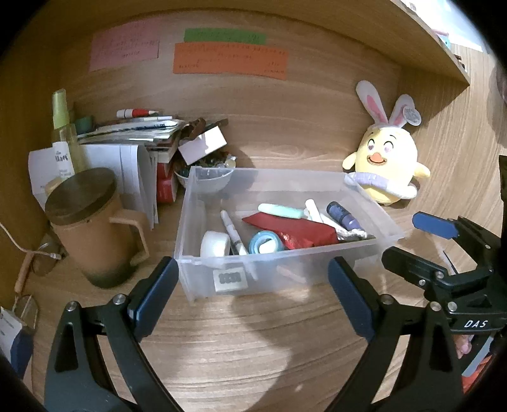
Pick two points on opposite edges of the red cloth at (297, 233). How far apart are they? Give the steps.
Real size ≈ 10.2 cm
Endpoints: (260, 228), (338, 240)
Size in pixels = sqrt((338 - 260)^2 + (240 - 228)^2) = 79 px
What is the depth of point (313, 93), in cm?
33.8
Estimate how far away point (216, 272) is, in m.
0.154
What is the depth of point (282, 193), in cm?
31.4
